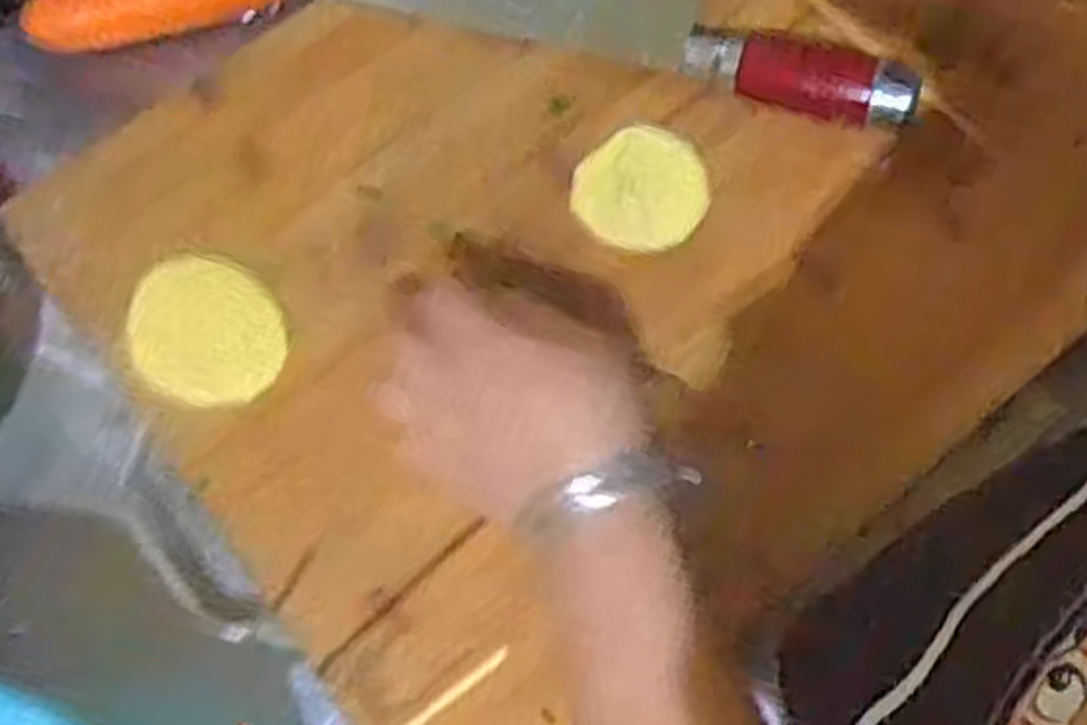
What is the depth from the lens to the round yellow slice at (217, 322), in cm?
52.3
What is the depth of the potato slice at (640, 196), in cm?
54.1
